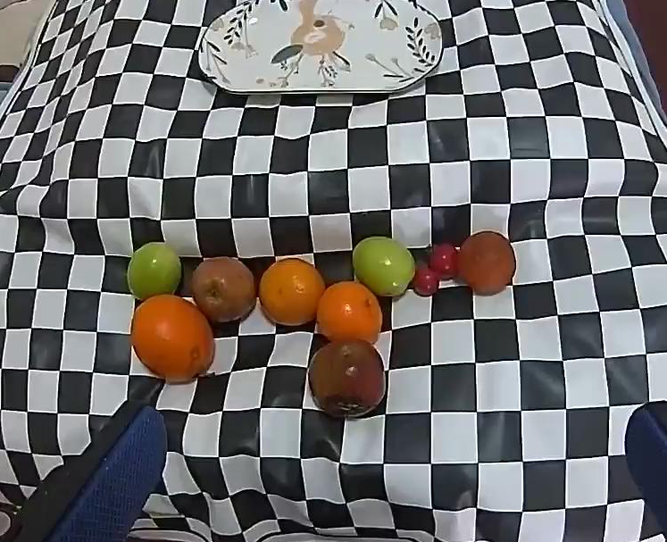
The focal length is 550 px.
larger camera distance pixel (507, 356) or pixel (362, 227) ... pixel (362, 227)
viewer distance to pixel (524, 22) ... 0.547 m
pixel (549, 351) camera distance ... 0.446 m
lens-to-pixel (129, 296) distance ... 0.541 m
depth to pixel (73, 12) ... 0.679 m
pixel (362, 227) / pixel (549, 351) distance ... 0.206 m
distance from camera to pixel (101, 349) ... 0.521 m
